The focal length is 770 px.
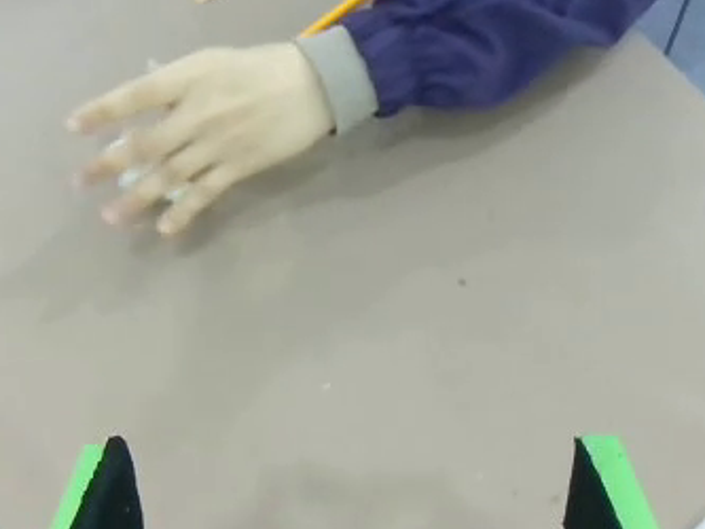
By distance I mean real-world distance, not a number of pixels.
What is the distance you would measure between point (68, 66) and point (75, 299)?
18.6cm

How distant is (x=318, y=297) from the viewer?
49.8 cm

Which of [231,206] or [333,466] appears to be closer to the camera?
[333,466]

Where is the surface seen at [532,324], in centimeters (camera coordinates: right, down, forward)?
(11.8, 4.0, 49.5)

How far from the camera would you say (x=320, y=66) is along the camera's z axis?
445 mm

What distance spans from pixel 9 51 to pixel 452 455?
17.72 inches

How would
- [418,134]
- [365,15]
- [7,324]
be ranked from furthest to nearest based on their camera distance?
[418,134] > [7,324] > [365,15]

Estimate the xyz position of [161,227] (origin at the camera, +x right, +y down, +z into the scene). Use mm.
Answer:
(-118, -23, 467)

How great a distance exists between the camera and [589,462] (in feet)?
0.397

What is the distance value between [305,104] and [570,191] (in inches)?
7.92

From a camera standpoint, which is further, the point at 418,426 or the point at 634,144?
the point at 634,144

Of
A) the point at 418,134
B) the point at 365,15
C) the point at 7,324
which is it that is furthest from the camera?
the point at 418,134

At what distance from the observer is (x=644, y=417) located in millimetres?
475

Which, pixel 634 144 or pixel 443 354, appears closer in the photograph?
pixel 443 354

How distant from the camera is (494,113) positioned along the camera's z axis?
21.40 inches

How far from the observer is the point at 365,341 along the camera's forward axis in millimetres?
489

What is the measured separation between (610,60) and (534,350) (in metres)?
0.240

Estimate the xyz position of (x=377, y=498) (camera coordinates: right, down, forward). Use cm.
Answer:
(1.5, 14.4, 45.8)

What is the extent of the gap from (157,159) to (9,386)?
186 millimetres

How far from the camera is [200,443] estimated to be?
467 millimetres

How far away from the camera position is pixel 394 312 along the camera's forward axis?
1.626 feet

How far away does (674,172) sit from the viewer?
0.532m

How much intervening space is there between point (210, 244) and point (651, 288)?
0.302m
